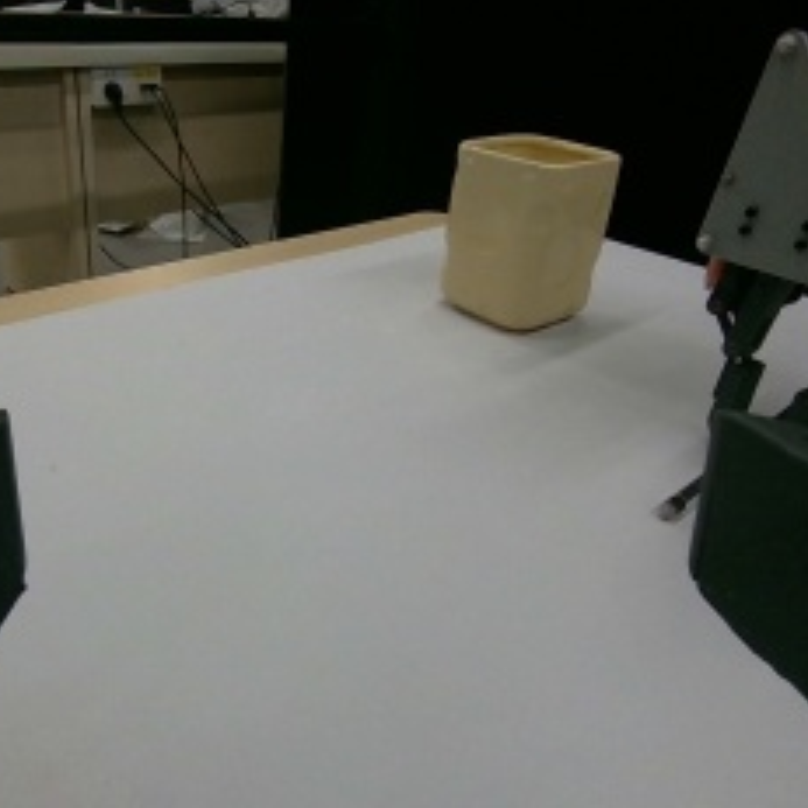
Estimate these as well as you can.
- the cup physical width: 9.8 centimetres
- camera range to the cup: 46.5 centimetres
